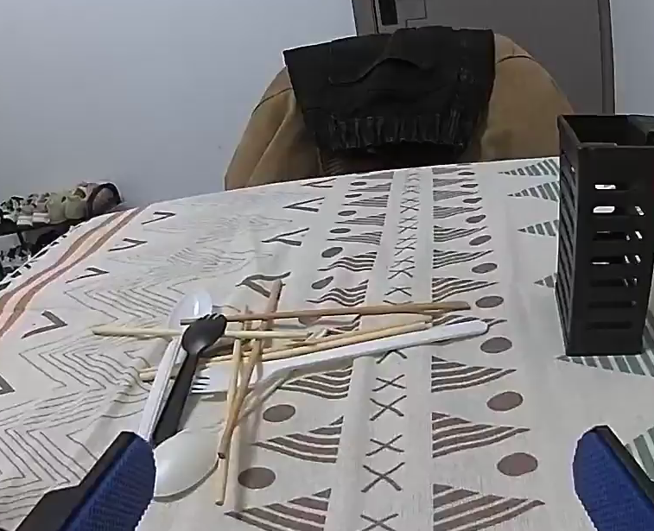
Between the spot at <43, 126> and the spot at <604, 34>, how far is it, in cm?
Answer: roughly 217.6 cm
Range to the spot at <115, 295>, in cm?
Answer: roughly 43.9 cm
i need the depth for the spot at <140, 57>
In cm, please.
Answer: roughly 176.9 cm
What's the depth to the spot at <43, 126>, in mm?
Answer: roughly 1915 mm
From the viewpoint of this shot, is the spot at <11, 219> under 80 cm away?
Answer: no
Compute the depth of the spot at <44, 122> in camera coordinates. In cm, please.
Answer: roughly 190.8 cm
